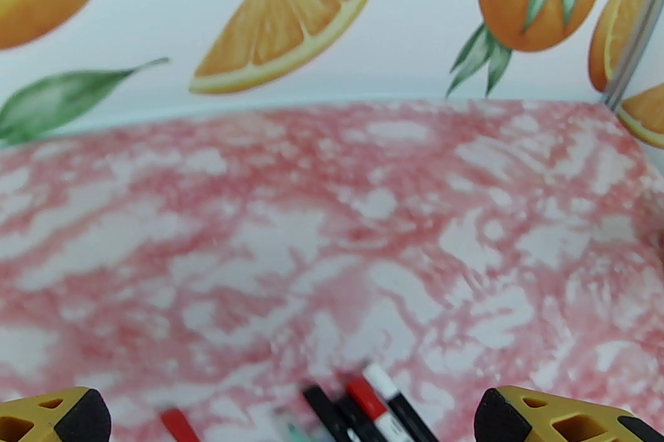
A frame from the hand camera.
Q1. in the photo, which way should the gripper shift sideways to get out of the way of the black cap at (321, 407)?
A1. Left.

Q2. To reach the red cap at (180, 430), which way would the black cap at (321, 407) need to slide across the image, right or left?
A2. Left.

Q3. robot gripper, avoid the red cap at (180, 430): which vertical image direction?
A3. Up.

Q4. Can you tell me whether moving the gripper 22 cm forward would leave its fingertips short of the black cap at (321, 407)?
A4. No.

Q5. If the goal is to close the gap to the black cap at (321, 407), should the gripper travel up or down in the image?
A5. Down.

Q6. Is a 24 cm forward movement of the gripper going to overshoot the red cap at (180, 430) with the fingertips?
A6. Yes.

